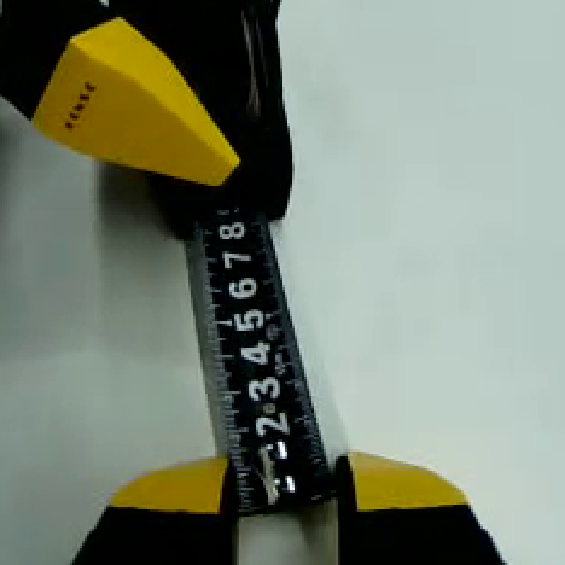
How wide is the tape measure, for grasping purposes in cm? 2.5cm
Estimate the distance from the camera to the tape measure. I need it in cm. 12.3cm
